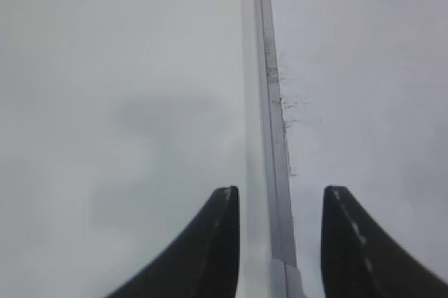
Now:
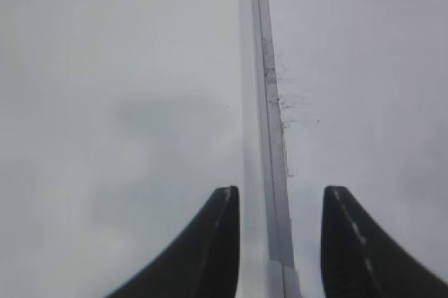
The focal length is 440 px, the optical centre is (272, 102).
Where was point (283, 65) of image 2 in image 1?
[285, 65]
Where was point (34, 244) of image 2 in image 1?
[38, 243]
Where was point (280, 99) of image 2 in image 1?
[282, 99]
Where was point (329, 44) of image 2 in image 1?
[331, 44]
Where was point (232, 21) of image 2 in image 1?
[234, 20]
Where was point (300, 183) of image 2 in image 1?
[303, 182]
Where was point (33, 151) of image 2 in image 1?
[37, 151]
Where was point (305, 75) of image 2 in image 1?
[308, 75]
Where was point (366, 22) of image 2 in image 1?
[368, 22]
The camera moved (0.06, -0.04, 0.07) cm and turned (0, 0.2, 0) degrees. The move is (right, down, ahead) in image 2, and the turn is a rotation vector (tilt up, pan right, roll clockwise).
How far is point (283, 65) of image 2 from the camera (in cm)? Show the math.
Same point in image 1: (285, 65)
Lens distortion: small
With the camera's turn undone = (285, 65) rotated by (0, -0.2, 0) degrees = (283, 65)
Parallax in x = 283 − 283 = 0 px, too small to triangulate
Depth ≈ 42.6 cm
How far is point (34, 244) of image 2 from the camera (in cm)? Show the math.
Same point in image 1: (38, 243)
Lens distortion: small
With the camera's turn undone = (38, 243) rotated by (0, -0.2, 0) degrees = (36, 243)
Parallax in x = 36 − 34 = 2 px, too small to triangulate
Depth ≈ 31.8 cm
